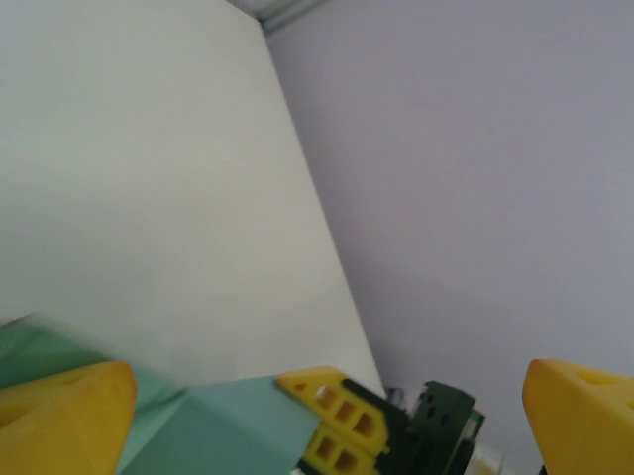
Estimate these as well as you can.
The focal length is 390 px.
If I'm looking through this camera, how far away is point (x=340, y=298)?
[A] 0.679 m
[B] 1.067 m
[A]
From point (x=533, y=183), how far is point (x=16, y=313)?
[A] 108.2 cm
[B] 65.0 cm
[B]
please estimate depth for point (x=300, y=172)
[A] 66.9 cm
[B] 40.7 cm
[A]
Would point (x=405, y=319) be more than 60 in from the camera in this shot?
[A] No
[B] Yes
[A]
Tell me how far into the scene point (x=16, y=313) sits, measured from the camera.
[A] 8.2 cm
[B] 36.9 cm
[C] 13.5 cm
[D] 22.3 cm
[D]
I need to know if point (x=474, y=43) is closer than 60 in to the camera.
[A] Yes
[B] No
[A]
